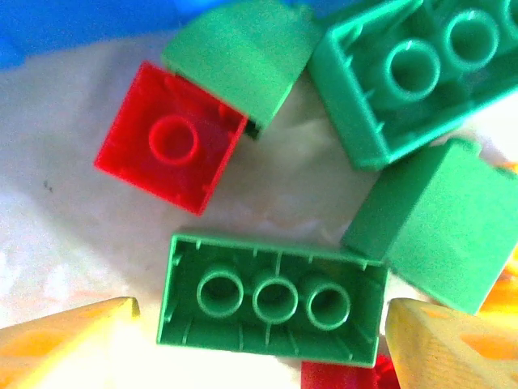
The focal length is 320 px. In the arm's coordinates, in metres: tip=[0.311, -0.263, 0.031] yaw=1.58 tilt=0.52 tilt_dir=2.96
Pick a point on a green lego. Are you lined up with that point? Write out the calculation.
Green lego: at (238, 295)
Spot straight below the gripper: (262, 293)
Error right in the picture ≈ -0.007 m
Error up in the picture ≈ 0.000 m
Picture right, in the arm's axes = (cos(yaw), sin(yaw)) = (cos(1.58), sin(1.58)) = (-0.009, 1.000)
Picture up, in the arm's axes = (-sin(yaw), cos(yaw)) = (-1.000, -0.009)
Move = error right × picture right + error up × picture up = -0.007 × (-0.009, 1.000) + 0.000 × (-1.000, -0.009) = (0.000, -0.007) m
Goal = tip + move = (0.311, -0.263) + (0.000, -0.007) = (0.311, -0.270) m
Length of the move = √(0.000² + (-0.007)²) = 0.007 m
Lined up (within 0.02 m)? 0.007 < 0.02, so yes
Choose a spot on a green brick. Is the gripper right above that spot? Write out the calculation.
Green brick: at (245, 50)
Spot straight below the gripper: (262, 293)
Error right in the picture ≈ -0.006 m
Error up in the picture ≈ 0.065 m
Picture right, in the arm's axes = (cos(yaw), sin(yaw)) = (cos(1.58), sin(1.58)) = (-0.009, 1.000)
Picture up, in the arm's axes = (-sin(yaw), cos(yaw)) = (-1.000, -0.009)
Move = error right × picture right + error up × picture up = -0.006 × (-0.009, 1.000) + 0.065 × (-1.000, -0.009) = (-0.065, -0.007) m
Goal = tip + move = (0.311, -0.263) + (-0.065, -0.007) = (0.246, -0.270) m
Length of the move = √((-0.065)² + (-0.007)²) = 0.065 m
Lined up (within 0.02 m)? 0.065 ≥ 0.02, so no
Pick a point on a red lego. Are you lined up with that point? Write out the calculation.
Red lego: at (173, 137)
Spot straight below the gripper: (262, 293)
Error right in the picture ≈ -0.027 m
Error up in the picture ≈ 0.045 m
Picture right, in the arm's axes = (cos(yaw), sin(yaw)) = (cos(1.58), sin(1.58)) = (-0.009, 1.000)
Picture up, in the arm's axes = (-sin(yaw), cos(yaw)) = (-1.000, -0.009)
Move = error right × picture right + error up × picture up = -0.027 × (-0.009, 1.000) + 0.045 × (-1.000, -0.009) = (-0.045, -0.027) m
Goal = tip + move = (0.311, -0.263) + (-0.045, -0.027) = (0.266, -0.290) m
Length of the move = √((-0.045)² + (-0.027)²) = 0.052 m
Lined up (within 0.02 m)? 0.052 ≥ 0.02, so no
